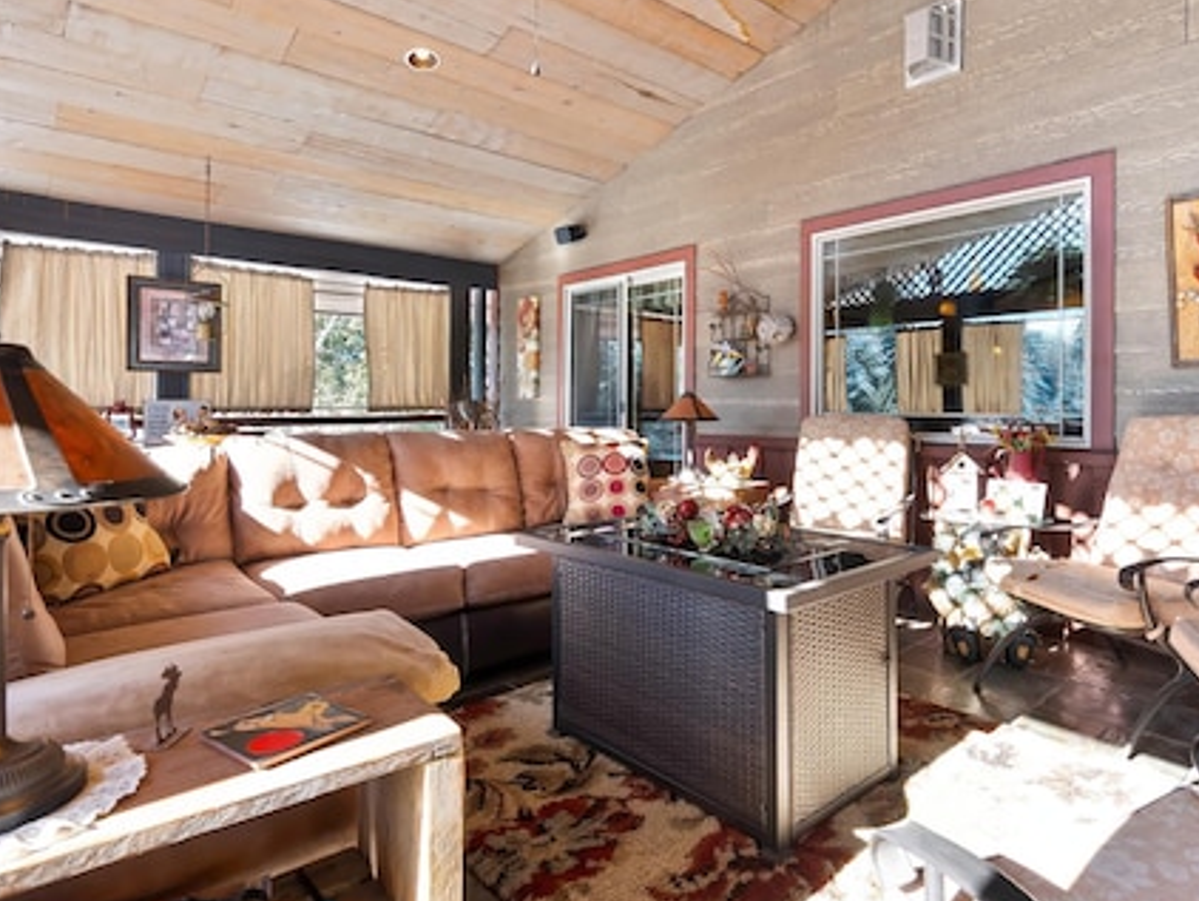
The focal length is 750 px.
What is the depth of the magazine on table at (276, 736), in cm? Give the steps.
Edge pixels: (203, 735), (370, 720)
Actual size ≈ 25.8 cm
Size in pixels = √((370 − 203)² + (735 − 720)²) = 168 px
Depth = focal length × actual size ÷ size in pixels = 750 × 25.8 ÷ 168 = 115.2 cm
